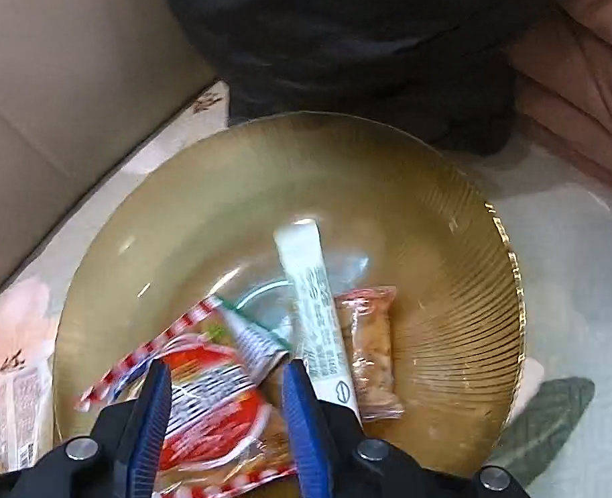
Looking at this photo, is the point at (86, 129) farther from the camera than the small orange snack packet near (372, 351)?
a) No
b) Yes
b) Yes
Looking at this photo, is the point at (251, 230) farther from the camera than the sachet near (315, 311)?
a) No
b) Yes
b) Yes
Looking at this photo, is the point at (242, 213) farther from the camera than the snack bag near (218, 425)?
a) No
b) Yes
b) Yes
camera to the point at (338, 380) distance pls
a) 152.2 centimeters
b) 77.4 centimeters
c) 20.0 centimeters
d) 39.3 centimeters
c) 20.0 centimeters
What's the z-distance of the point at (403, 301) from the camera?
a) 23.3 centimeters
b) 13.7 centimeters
a) 23.3 centimeters
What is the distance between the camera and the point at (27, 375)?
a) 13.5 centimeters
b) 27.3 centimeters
b) 27.3 centimeters
